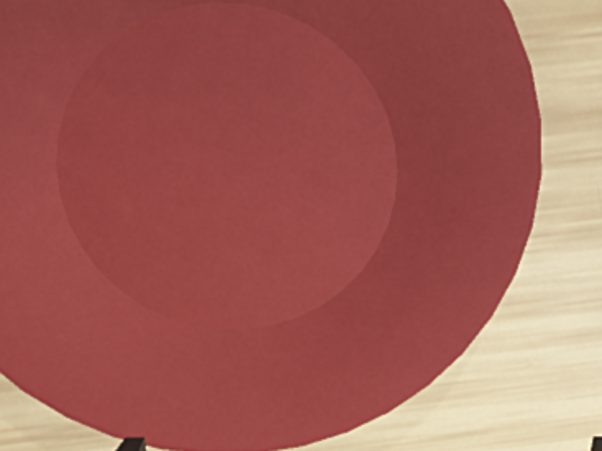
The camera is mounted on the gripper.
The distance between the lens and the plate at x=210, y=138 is 18 centimetres.
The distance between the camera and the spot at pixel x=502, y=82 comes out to 17 centimetres.
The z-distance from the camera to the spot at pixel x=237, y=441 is 21 centimetres.
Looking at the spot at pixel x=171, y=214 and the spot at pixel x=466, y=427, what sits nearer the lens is the spot at pixel x=171, y=214.
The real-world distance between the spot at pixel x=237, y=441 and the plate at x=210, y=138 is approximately 11 centimetres.
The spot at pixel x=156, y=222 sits 19 centimetres from the camera.
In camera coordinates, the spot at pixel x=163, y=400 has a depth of 20 centimetres.
